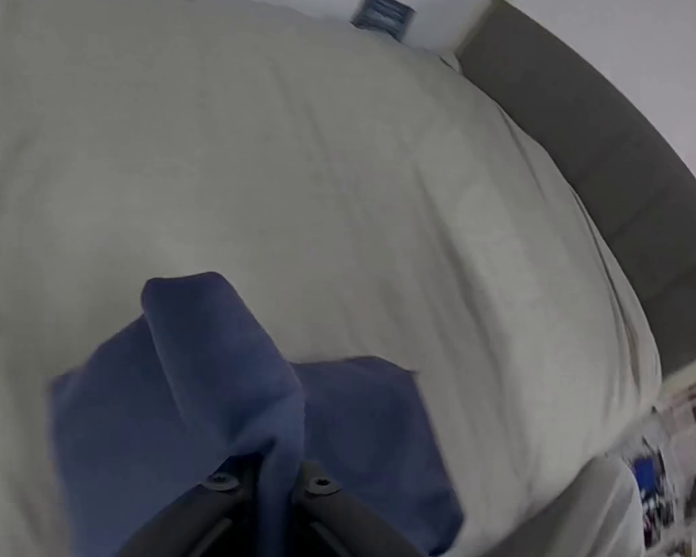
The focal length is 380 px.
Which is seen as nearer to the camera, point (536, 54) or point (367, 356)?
point (367, 356)

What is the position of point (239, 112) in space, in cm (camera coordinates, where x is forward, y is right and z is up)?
(41.7, -12.5, 20.2)

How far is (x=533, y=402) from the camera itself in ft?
1.346

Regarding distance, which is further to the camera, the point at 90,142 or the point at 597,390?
the point at 597,390

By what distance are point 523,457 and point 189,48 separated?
2.256 ft

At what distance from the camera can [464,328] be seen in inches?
16.16

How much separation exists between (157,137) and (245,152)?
0.095m

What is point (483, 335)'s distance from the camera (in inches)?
16.63

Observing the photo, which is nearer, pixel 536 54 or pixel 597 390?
pixel 597 390

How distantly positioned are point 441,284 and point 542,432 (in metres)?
0.215

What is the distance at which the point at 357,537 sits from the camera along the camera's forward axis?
0.066m

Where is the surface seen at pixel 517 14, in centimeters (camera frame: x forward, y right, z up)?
(90.3, 54.2, 78.0)

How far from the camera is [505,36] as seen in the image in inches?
37.12

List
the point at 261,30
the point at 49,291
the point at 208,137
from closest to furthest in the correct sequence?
the point at 49,291, the point at 208,137, the point at 261,30

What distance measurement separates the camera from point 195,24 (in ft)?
1.715

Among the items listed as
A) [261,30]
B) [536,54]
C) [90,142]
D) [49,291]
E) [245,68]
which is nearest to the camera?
[49,291]

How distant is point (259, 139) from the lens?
0.406m

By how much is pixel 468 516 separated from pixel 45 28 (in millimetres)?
809

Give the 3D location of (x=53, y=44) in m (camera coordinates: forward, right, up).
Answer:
(0.340, -0.379, 0.330)

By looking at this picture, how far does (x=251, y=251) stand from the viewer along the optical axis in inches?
12.66

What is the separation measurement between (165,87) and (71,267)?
0.899 ft

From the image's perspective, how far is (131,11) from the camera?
0.473 metres

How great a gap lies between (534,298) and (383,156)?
29.4 cm
